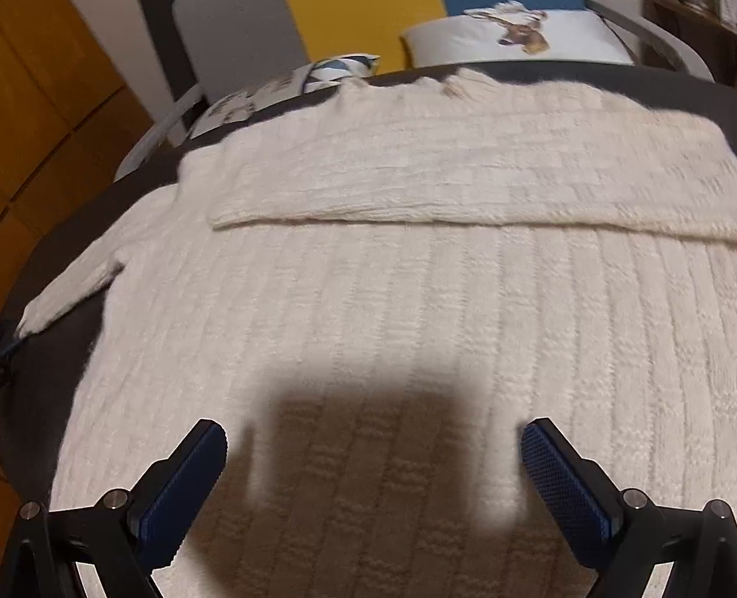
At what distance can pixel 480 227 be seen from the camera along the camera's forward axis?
0.17m

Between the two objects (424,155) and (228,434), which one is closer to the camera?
(228,434)

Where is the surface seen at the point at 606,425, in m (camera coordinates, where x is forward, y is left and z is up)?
(0.101, -0.084, -0.043)

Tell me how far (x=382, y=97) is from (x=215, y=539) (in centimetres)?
35.1

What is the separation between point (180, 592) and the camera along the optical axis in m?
0.10

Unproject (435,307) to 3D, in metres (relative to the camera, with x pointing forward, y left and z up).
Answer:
(0.151, -0.028, -0.003)

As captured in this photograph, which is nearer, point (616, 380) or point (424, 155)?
point (616, 380)

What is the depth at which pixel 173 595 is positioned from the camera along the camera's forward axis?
0.331ft

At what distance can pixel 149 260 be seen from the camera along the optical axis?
0.26 meters

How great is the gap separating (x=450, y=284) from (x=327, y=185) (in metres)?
0.11

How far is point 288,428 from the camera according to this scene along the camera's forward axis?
13.7 cm

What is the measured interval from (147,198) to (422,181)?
1.078ft

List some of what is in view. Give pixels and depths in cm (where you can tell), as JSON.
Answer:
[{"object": "cream ribbed knit sweater", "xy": [435, 311], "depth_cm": 14.9}, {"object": "dark round table", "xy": [50, 373]}]

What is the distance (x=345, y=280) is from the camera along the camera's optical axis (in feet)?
0.57

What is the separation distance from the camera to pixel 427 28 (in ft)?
2.08

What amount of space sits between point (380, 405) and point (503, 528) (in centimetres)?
6.5

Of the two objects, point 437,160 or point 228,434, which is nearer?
point 228,434

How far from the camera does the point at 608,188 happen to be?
0.15 meters
